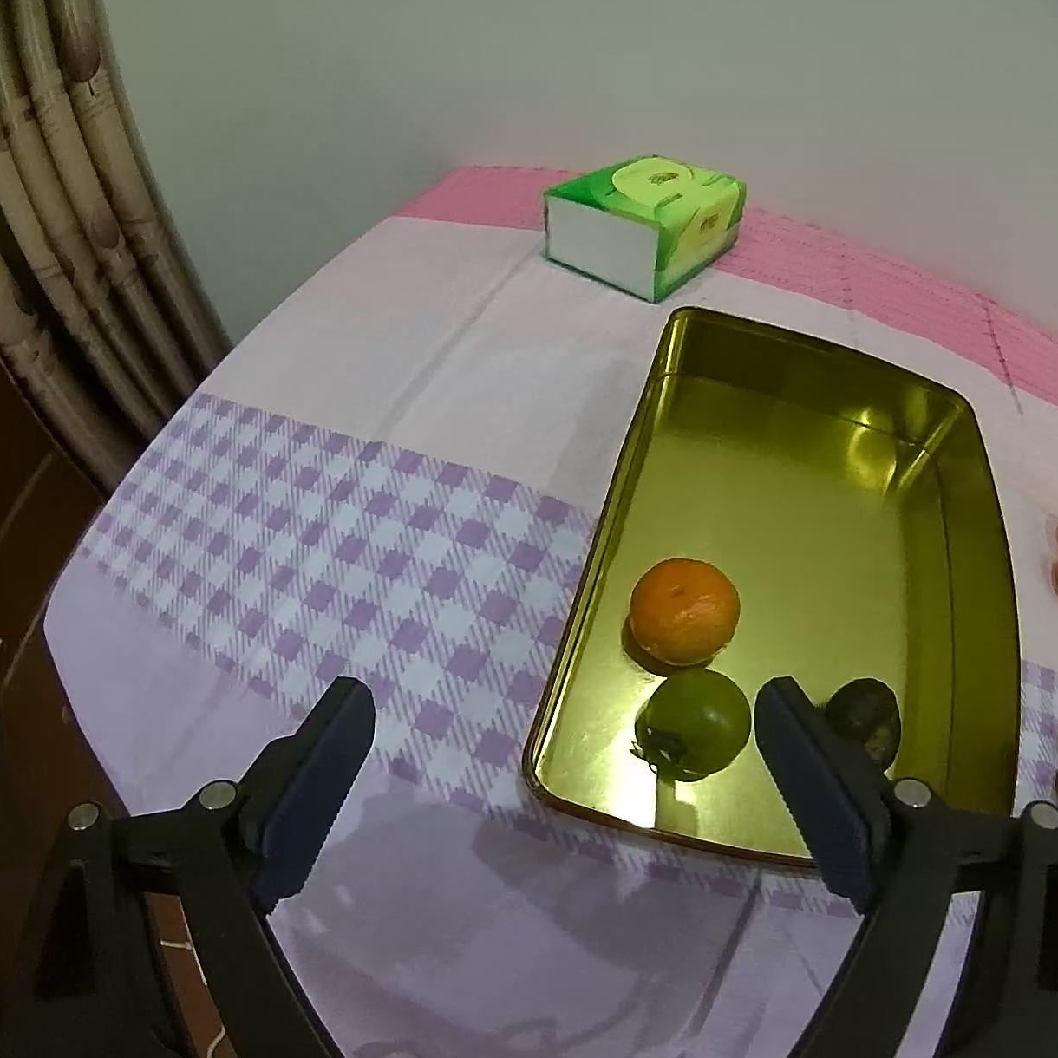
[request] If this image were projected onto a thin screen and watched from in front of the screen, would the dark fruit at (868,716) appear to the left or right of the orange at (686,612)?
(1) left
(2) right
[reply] 2
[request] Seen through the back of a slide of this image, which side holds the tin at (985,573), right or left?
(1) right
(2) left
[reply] 2
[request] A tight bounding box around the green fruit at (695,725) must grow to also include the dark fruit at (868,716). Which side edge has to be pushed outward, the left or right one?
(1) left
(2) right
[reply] 2
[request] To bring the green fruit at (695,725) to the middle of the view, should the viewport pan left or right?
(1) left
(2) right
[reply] 2
